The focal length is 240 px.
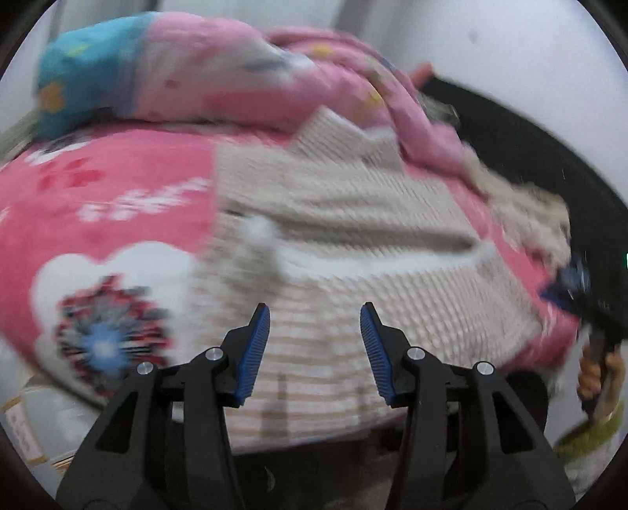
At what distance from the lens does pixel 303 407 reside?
0.482ft

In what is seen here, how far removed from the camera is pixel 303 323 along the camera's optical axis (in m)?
0.189

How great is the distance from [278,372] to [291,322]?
4.2 centimetres

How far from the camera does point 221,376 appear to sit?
0.067 meters

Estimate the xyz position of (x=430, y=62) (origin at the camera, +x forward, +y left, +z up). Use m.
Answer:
(1.223, -0.852, 1.383)

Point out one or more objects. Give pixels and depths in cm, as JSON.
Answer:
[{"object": "pink bedspread", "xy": [118, 204], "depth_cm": 22.7}]

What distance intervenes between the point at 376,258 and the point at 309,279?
8.7cm

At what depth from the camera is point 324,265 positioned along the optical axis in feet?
0.762

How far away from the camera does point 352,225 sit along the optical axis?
26.3cm

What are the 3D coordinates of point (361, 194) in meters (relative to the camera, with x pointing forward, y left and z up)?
(0.304, -0.060, 0.073)

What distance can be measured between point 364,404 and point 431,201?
1.154 ft

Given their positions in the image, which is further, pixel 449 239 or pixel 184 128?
pixel 184 128

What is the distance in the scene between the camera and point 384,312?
20.8cm

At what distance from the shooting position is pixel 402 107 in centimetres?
53.9

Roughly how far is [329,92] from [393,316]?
50.8cm

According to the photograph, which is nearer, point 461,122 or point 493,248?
point 493,248

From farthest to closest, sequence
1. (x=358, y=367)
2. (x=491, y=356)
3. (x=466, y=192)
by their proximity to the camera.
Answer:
(x=466, y=192) > (x=491, y=356) > (x=358, y=367)

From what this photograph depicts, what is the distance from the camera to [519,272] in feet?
1.211
